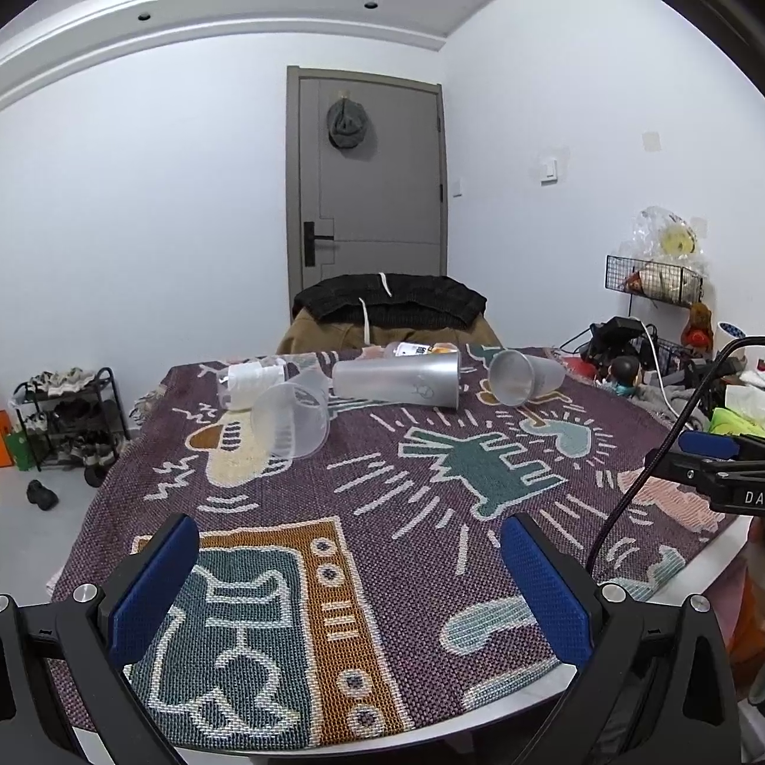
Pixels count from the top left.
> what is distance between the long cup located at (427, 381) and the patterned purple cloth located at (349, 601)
331 millimeters
